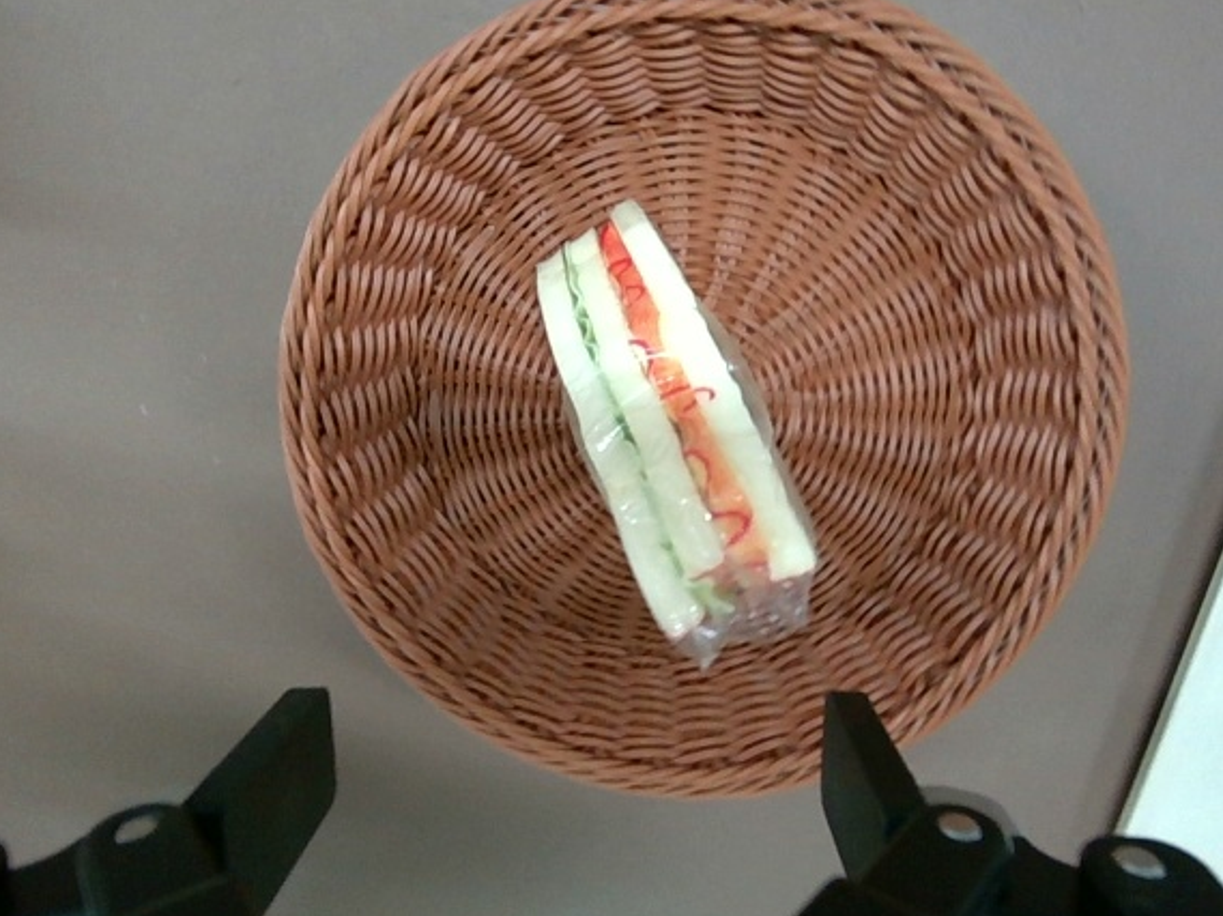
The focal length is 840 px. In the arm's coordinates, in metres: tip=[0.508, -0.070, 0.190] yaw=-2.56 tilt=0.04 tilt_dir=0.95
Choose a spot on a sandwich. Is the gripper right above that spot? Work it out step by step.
Sandwich: pixel (673, 437)
Where the gripper would land: (632, 480)
Gap right in the picture: about 0.017 m
Gap up in the picture: about 0.037 m
Picture right, in the arm's axes = (cos(yaw), sin(yaw)) = (cos(-2.56), sin(-2.56)) = (-0.836, -0.549)
Picture up, in the arm's axes = (-sin(yaw), cos(yaw)) = (0.549, -0.836)
Move = gap right * picture right + gap up * picture up = 0.017 * (-0.836, -0.549) + 0.037 * (0.549, -0.836) = (0.006, -0.040) m
Goal = tip + move = (0.508, -0.070) + (0.006, -0.040) = (0.514, -0.110) m
Length of the move = sqrt(0.006^2 + (-0.040)^2) = 0.040 m
Lined up (within 0.02 m)? 0.040 >= 0.02, so no
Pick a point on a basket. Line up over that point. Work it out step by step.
Basket: pixel (407, 321)
Where the gripper would land: (632, 480)
Gap right in the picture: about -0.085 m
Gap up in the picture: about 0.067 m
Picture right, in the arm's axes = (cos(yaw), sin(yaw)) = (cos(-2.56), sin(-2.56)) = (-0.836, -0.549)
Picture up, in the arm's axes = (-sin(yaw), cos(yaw)) = (0.549, -0.836)
Move = gap right * picture right + gap up * picture up = -0.085 * (-0.836, -0.549) + 0.067 * (0.549, -0.836) = (0.108, -0.009) m
Goal = tip + move = (0.508, -0.070) + (0.108, -0.009) = (0.616, -0.079) m
Length of the move = sqrt(0.108^2 + (-0.009)^2) = 0.108 m
Lined up before the move (within 0.02 m)? 0.108 >= 0.02, so no
